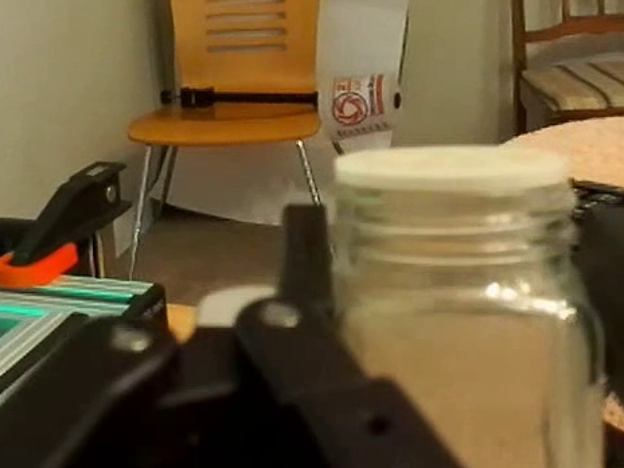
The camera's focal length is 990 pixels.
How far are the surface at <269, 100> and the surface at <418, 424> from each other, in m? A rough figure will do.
2.34 metres
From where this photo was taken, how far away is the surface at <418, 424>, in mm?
98 millimetres
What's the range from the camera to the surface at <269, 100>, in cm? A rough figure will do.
241 centimetres
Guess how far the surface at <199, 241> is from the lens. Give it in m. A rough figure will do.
2.59 metres
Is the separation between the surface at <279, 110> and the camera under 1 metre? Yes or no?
no
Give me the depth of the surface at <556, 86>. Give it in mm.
2114 millimetres
